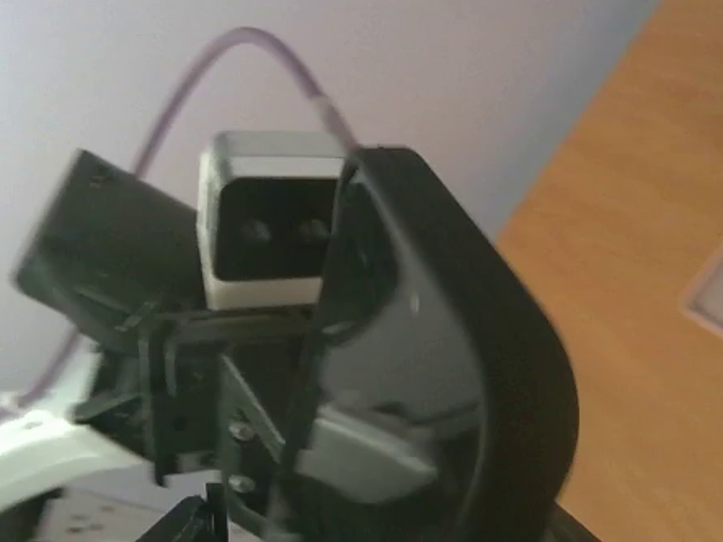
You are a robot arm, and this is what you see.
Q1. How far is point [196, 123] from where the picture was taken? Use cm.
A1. approx. 68.2 cm

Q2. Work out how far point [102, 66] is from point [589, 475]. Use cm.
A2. approx. 58.1 cm

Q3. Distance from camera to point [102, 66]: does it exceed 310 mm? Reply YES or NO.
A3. YES

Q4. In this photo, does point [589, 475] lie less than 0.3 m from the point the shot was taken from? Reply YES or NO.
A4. NO

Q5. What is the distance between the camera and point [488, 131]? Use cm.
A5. approx. 77.2 cm

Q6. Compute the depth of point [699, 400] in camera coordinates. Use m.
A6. approx. 0.455 m

